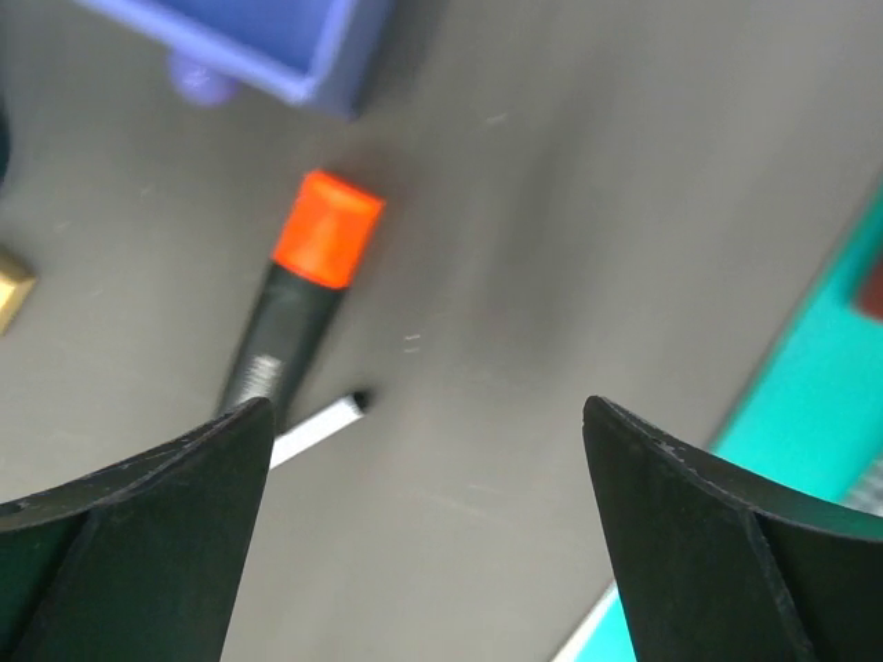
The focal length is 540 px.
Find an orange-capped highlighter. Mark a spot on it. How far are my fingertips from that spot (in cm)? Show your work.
Where the fingertips would meet: pixel (427, 409), depth ≈ 14.9 cm
Orange-capped highlighter: pixel (333, 219), depth ≈ 17.9 cm
Forward = object depth - fingertip depth = 17.9 - 14.9 = 3.0 cm
Right of the fingertips ≈ -3.2 cm
Down from the fingertips ≈ -5.8 cm
Straight-line distance = √(forward² + right² + down²) = √(3.0² + (-3.2)² + (-5.8)²) = 7.3 cm
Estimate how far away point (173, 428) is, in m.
0.220
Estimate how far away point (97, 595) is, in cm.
7.2
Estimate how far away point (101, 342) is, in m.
0.209
